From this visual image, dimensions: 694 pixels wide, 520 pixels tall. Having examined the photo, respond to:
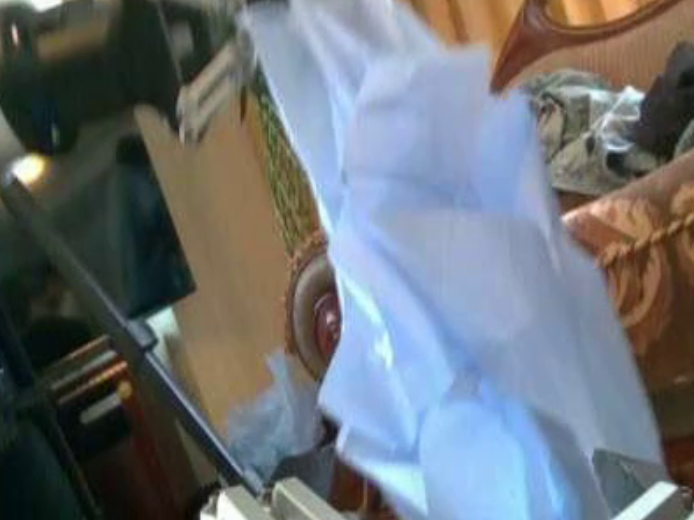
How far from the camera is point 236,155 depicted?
2935 millimetres

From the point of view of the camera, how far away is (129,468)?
230.4cm

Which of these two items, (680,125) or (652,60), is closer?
(680,125)

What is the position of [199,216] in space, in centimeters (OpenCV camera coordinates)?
(-65.9, -14.6, 274.9)

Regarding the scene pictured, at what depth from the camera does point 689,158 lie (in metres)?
0.780

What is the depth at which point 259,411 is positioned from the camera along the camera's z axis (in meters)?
1.757

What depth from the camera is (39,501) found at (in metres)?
0.850

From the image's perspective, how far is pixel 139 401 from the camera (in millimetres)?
2331

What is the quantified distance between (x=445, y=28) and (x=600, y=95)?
51.36 inches

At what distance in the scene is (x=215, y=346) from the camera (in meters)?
2.602

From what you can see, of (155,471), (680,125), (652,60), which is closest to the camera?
(680,125)

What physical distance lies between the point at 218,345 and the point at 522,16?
1.634 m

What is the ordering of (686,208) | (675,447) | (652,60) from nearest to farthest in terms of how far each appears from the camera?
(686,208) < (675,447) < (652,60)

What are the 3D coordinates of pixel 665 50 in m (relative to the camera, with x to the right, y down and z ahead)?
(0.887, -0.442, 1.493)

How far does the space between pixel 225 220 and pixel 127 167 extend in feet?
1.634

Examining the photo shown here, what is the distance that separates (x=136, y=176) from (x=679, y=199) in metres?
2.200

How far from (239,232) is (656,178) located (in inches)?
90.77

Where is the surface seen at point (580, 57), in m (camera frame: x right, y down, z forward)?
(0.709, -0.463, 1.662)

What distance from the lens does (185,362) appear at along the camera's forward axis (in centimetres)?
245.7

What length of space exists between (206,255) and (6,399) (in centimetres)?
190.6

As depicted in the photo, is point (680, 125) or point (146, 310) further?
point (146, 310)

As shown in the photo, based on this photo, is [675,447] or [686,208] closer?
[686,208]

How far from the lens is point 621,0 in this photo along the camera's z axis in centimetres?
213.9
